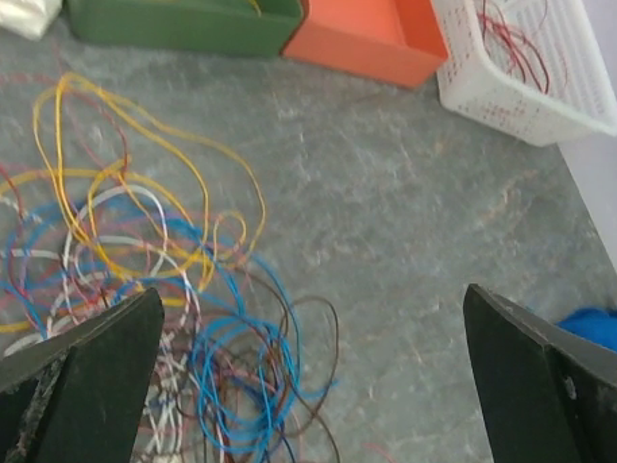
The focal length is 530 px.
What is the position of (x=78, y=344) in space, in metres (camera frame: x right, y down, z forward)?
(-0.044, 0.022, 0.102)

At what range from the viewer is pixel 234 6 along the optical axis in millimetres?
553

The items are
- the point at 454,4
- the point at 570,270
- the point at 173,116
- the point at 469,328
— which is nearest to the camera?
the point at 469,328

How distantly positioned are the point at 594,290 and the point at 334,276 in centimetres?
40.7

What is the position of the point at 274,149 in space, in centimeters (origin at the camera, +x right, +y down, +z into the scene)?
(-3.2, -7.8, 50.7)

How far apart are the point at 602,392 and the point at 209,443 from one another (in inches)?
13.18

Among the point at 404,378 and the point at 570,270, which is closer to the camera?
the point at 404,378

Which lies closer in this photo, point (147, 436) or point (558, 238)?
point (147, 436)

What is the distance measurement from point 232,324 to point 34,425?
0.330 meters

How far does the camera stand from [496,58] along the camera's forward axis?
77.9cm

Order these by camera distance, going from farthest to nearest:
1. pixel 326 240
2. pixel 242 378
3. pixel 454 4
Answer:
1. pixel 454 4
2. pixel 326 240
3. pixel 242 378

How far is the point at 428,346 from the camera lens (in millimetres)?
504

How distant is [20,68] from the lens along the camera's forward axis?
412 millimetres

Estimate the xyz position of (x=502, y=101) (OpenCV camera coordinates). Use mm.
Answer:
(232, -155, 628)

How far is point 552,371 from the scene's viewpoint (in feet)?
0.308

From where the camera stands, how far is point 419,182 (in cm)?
59.3

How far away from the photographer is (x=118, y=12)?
1.395 feet

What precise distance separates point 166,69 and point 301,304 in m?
0.244

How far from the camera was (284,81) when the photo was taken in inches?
21.64

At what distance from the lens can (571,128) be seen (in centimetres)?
66.6

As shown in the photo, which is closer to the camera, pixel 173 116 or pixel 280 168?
pixel 173 116

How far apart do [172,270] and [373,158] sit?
0.865ft

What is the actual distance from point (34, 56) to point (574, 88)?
67.8cm
